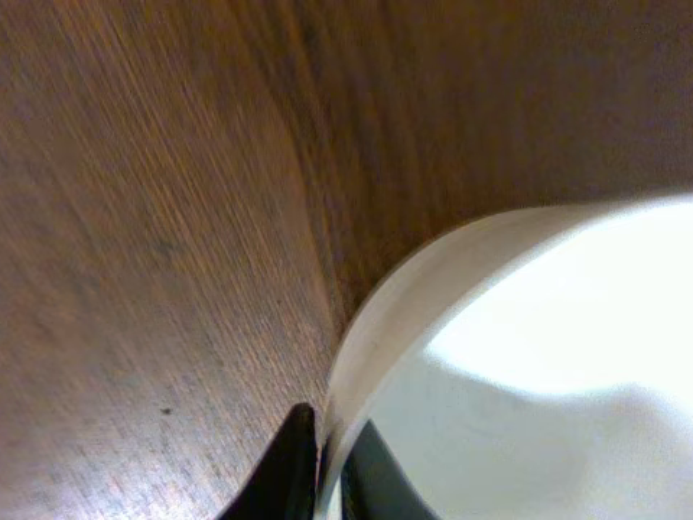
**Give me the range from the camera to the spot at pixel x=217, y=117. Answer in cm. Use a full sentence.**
The depth at the spot at pixel x=217, y=117 is 10.0 centimetres.

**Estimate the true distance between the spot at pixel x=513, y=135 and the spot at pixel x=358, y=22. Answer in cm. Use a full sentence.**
The distance separating the spot at pixel x=513, y=135 and the spot at pixel x=358, y=22 is roughly 4.5 centimetres.

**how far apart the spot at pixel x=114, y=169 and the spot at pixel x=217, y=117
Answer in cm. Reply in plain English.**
Straight-line distance, the spot at pixel x=114, y=169 to the spot at pixel x=217, y=117: 2.5 centimetres.

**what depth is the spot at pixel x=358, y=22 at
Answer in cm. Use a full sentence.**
The spot at pixel x=358, y=22 has a depth from the camera of 10.0 centimetres.

